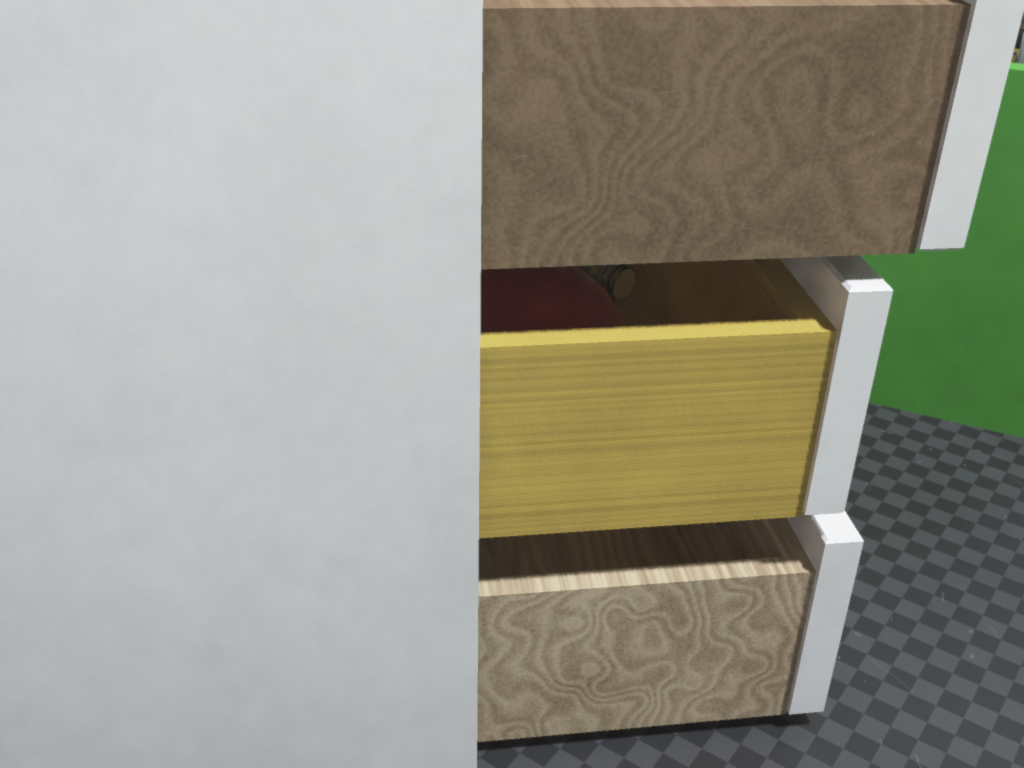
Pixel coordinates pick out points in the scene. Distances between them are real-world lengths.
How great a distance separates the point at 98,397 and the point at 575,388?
4.68 inches

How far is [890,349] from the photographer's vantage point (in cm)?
53.8

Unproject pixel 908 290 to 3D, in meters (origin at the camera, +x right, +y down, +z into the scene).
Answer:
(0.186, -0.044, 0.520)

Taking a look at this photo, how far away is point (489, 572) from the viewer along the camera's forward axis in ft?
1.395

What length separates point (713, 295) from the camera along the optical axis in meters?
0.374

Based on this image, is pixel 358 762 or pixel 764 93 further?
pixel 358 762

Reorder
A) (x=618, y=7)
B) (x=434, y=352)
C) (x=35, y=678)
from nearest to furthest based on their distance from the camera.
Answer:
(x=618, y=7) < (x=434, y=352) < (x=35, y=678)

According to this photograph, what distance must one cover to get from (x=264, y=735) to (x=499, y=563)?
0.127m

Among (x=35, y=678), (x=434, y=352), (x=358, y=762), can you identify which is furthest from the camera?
(x=358, y=762)

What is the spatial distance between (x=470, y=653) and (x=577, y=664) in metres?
0.042

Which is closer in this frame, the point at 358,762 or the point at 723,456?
the point at 723,456

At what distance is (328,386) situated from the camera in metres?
0.270

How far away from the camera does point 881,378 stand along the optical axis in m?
0.547

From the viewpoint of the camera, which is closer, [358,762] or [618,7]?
[618,7]

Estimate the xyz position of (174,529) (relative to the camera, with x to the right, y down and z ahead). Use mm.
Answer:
(-87, 37, 286)

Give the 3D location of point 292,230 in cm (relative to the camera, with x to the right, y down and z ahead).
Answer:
(-4.9, -3.4, 24.8)

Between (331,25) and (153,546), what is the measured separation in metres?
0.142

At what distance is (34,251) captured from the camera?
9.55 inches

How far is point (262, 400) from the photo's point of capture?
0.884 feet

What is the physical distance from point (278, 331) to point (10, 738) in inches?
6.04

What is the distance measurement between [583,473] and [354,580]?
69 millimetres

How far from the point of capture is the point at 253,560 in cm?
29.4

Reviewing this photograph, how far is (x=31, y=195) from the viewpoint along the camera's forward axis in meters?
0.236
